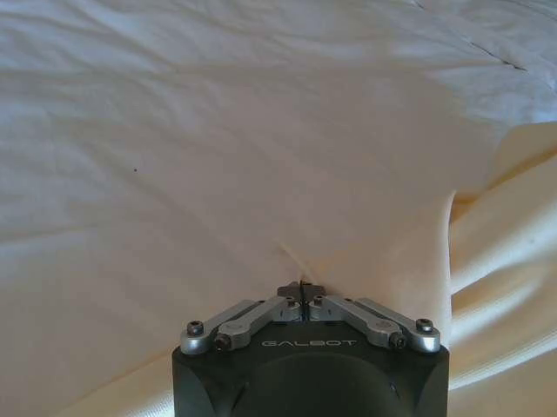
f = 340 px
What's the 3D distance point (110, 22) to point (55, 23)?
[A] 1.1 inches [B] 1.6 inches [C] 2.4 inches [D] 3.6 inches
C
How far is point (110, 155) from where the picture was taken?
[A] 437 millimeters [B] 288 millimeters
B
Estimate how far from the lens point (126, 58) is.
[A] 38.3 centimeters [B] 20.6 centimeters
A
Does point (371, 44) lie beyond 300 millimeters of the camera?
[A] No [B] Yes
B
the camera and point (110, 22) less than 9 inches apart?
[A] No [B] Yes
A
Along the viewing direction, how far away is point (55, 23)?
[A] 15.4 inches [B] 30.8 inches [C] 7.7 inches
A
